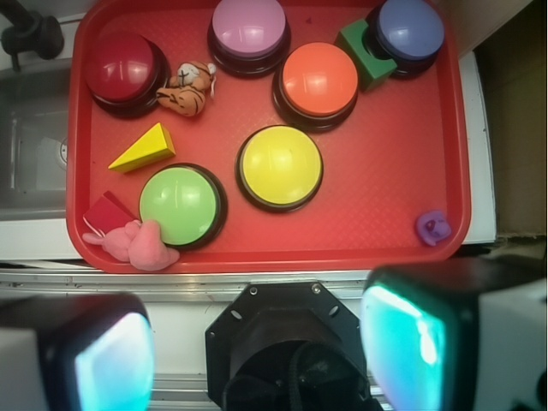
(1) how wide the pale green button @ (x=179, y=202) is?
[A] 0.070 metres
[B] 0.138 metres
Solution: [A] 0.070 metres
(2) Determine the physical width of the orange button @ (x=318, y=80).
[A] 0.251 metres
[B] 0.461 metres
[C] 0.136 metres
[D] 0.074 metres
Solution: [D] 0.074 metres
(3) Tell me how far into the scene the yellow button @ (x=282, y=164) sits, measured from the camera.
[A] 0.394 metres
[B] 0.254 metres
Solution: [B] 0.254 metres
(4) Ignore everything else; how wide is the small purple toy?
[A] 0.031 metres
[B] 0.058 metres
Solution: [A] 0.031 metres
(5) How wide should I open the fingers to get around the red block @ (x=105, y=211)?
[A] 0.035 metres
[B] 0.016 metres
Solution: [A] 0.035 metres
